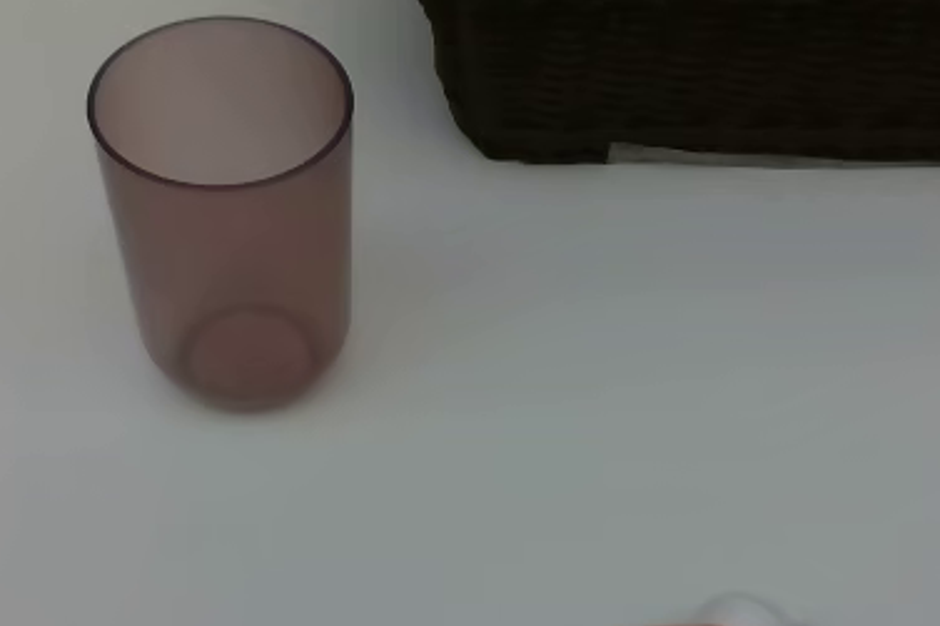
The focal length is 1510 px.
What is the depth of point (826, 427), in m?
0.472
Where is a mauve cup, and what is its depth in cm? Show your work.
Position in the image: (220, 115)
Endpoints: (220, 18), (220, 405)
Span in the image = 405 - 18 = 387 px
Real span ≈ 11.1 cm
Distance = focal length × real span / span in the image = 1510 × 11.1 / 387 = 43.3 cm
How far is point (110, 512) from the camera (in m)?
0.441
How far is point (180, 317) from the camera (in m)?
0.428
